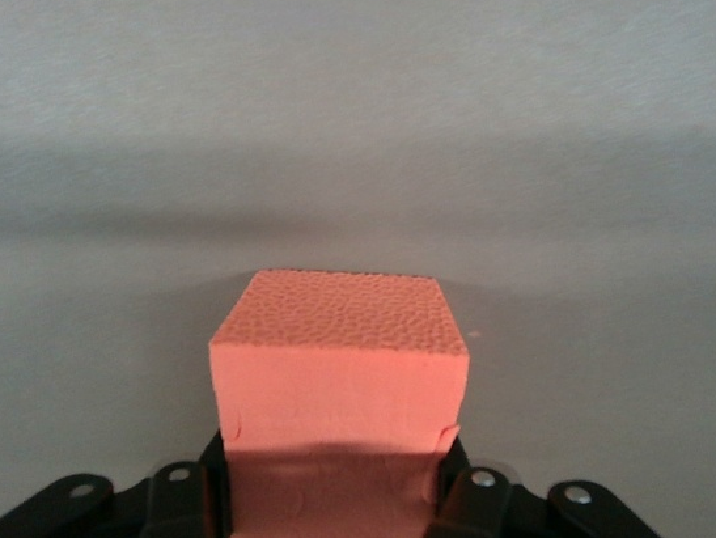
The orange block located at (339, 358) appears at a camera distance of 11 cm.
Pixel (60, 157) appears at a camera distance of 16 cm.
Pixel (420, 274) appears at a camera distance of 17 cm.
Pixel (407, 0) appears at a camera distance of 15 cm.
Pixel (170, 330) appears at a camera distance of 18 cm.
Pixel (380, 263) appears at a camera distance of 17 cm.
